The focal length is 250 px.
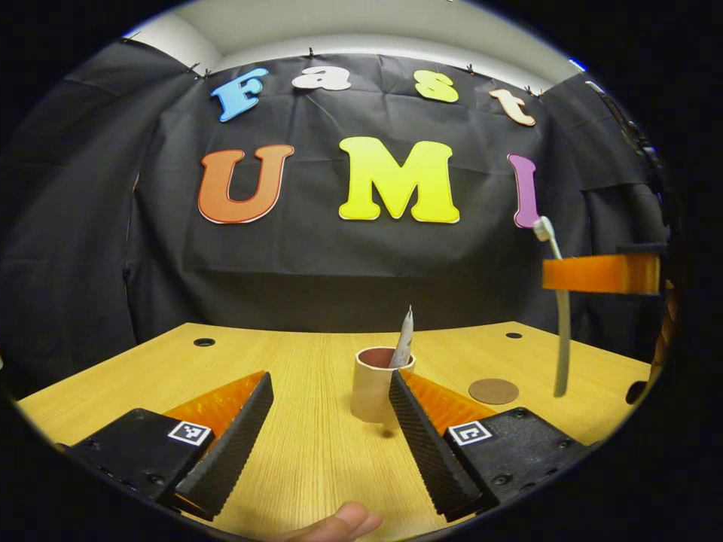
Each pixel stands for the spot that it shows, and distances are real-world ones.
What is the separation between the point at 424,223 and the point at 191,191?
69.3cm

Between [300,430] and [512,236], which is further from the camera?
[512,236]

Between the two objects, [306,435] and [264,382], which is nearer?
[264,382]

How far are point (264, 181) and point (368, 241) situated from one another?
0.351 meters

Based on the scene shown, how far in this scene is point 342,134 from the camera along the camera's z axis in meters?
0.619

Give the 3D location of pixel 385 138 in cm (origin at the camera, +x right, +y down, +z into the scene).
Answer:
(8.6, -45.6, 62.6)

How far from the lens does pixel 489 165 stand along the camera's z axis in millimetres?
654

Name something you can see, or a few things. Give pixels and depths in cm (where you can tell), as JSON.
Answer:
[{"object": "beige cup", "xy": [373, 385], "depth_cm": 24.1}, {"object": "white toothbrush", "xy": [561, 331]}, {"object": "toothpaste tube", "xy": [404, 343], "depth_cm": 25.2}, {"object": "round brown coaster", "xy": [493, 391], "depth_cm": 30.0}, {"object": "wooden desktop", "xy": [308, 452], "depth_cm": 17.6}]

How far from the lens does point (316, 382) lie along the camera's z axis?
1.129 feet

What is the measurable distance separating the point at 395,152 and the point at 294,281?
510 millimetres

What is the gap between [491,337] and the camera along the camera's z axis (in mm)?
573

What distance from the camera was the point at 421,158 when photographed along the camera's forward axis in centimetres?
62.8

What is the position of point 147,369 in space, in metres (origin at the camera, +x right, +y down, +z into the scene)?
(-0.358, 0.193, 0.253)

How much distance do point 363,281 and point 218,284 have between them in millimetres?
397

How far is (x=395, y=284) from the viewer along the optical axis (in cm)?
63.0

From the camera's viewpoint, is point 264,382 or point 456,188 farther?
point 456,188

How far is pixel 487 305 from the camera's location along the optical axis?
686 mm

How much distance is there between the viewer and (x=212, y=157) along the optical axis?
57.1 centimetres
